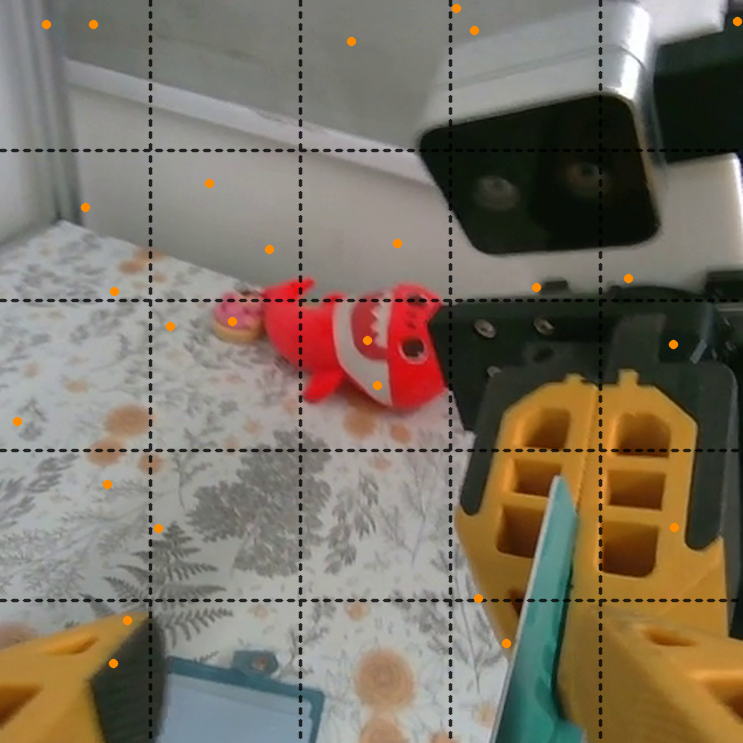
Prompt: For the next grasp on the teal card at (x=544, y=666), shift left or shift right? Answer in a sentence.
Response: The answer is right.

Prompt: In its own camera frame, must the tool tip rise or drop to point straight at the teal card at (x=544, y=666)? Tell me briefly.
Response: Down, in its own frame.

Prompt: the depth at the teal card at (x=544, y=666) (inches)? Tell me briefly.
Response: Somewhere near 4 inches.

